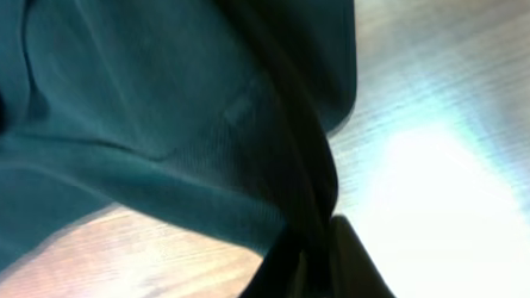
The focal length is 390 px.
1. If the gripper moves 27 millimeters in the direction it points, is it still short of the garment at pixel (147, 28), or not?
Yep.
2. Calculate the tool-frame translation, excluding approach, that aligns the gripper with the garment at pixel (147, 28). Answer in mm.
The sideways and vertical offset from the gripper's axis to the garment at pixel (147, 28) is 60 millimeters left and 36 millimeters up.
